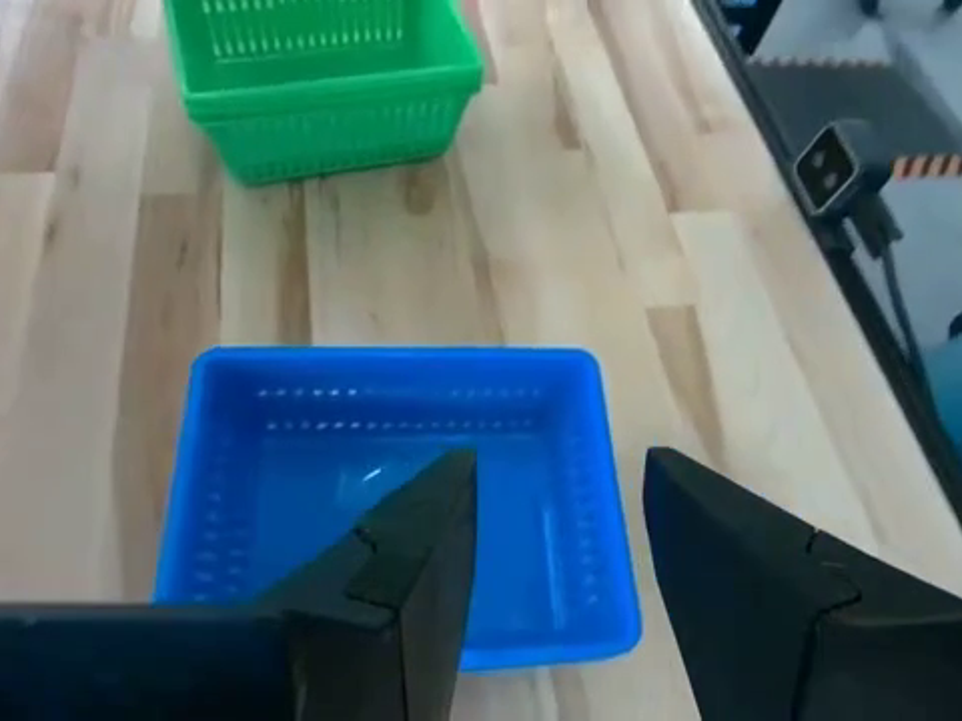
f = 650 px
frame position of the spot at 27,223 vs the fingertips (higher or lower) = higher
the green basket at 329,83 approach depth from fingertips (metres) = 0.251
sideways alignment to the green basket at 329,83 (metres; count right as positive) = -0.102
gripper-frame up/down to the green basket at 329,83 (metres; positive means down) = -0.078
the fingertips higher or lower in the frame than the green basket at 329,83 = lower
